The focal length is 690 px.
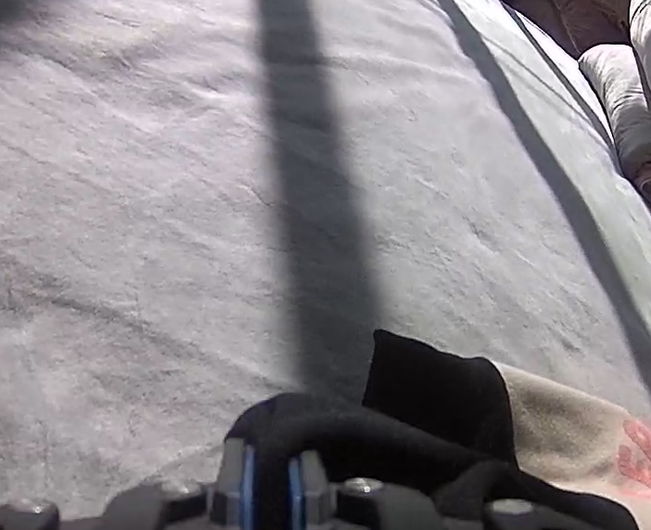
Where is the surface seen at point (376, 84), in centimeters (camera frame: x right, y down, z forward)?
(4.3, -14.8, 55.9)

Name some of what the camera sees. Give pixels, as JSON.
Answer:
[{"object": "beige printed sweatshirt", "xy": [578, 434]}]

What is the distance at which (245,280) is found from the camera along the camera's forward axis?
293 mm

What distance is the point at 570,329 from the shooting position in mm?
470

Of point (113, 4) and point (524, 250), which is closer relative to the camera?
point (113, 4)

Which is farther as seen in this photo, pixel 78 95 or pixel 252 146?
pixel 252 146

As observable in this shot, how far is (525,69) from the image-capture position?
101.8cm

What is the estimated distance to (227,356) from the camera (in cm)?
25.7

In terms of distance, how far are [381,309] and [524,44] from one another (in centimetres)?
99.8

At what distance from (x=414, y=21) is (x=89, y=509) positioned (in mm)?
735

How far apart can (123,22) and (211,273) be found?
190 millimetres

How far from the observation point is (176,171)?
315 millimetres

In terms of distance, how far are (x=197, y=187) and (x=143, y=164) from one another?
0.091ft

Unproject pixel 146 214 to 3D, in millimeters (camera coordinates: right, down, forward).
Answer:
(-74, -21, 282)

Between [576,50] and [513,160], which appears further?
[576,50]

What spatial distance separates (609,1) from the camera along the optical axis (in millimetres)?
1610

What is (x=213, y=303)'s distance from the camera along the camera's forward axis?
0.890ft

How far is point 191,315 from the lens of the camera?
26.0 cm
